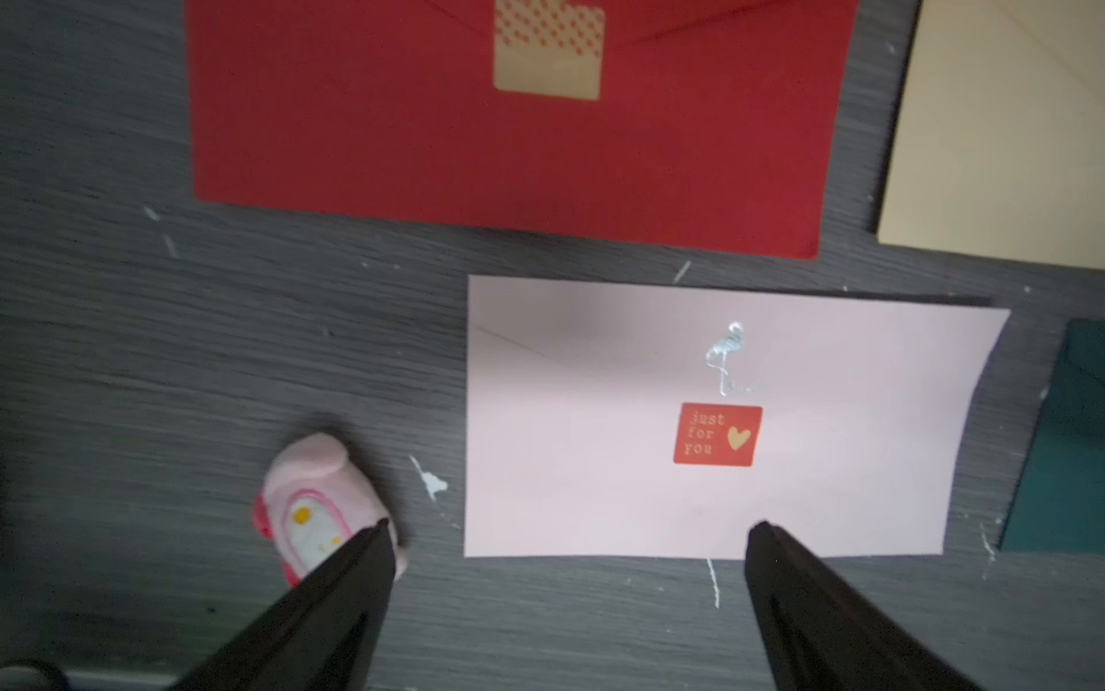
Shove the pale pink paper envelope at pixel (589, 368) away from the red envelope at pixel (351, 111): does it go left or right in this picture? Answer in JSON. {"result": "right"}
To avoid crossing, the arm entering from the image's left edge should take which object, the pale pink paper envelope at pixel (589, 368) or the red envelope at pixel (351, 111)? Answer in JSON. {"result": "the red envelope"}
